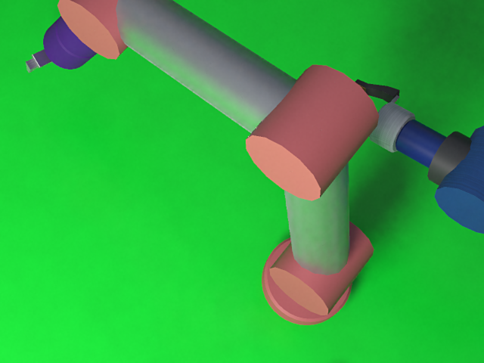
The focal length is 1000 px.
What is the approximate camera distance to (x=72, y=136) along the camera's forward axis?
5.207ft

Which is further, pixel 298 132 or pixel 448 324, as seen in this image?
pixel 448 324

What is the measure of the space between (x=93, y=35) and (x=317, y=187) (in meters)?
0.400

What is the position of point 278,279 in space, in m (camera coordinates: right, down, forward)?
(0.053, 0.141, 1.435)

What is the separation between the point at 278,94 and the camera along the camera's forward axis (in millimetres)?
1116

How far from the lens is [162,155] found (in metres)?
1.597

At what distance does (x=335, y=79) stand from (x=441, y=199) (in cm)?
33.3

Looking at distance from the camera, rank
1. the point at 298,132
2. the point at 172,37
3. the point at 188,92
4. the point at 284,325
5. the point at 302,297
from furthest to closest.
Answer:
the point at 188,92 → the point at 284,325 → the point at 302,297 → the point at 172,37 → the point at 298,132

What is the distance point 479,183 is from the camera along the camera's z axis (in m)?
1.293

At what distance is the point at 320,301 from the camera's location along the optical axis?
1.388 metres

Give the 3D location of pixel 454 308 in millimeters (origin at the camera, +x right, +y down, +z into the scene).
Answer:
(337, 201, 1579)

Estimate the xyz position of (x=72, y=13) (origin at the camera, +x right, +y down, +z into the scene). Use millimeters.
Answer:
(-219, -216, 1288)

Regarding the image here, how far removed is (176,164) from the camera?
5.233ft

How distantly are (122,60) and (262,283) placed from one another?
43.5 cm

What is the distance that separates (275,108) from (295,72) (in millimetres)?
582

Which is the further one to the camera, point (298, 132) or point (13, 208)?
point (13, 208)

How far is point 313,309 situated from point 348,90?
44.9 cm

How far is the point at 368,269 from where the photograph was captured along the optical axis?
5.186 feet

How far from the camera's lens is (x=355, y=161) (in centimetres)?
163.7

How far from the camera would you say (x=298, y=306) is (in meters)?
1.511

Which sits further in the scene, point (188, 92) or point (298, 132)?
point (188, 92)

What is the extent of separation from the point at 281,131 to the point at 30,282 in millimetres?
600

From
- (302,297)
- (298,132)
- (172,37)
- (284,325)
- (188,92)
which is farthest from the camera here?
(188,92)
